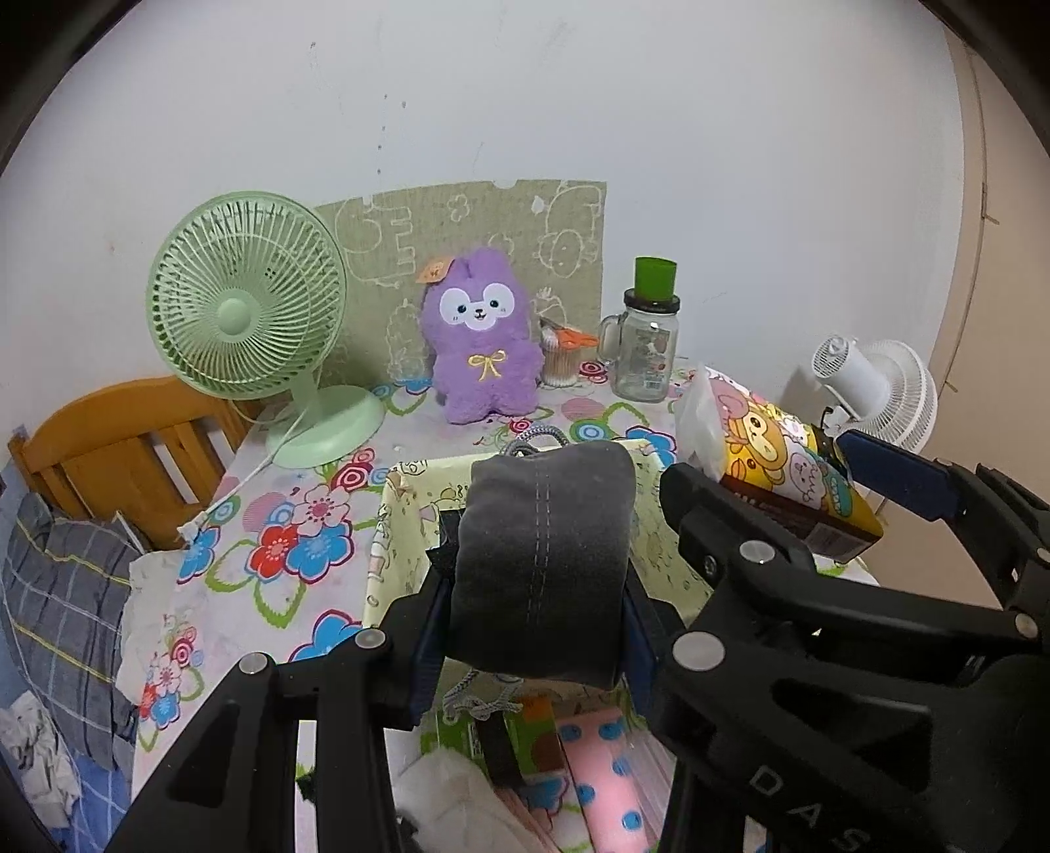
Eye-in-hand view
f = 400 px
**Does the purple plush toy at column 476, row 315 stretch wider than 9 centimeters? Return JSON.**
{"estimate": true}

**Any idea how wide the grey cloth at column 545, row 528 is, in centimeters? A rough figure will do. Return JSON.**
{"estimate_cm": 4}

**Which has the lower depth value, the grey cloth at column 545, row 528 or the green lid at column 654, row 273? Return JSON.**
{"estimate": "grey cloth"}

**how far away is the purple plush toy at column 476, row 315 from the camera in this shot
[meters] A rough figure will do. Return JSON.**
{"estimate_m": 0.45}

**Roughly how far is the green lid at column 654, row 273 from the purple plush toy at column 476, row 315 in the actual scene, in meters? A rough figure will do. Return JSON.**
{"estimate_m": 0.22}

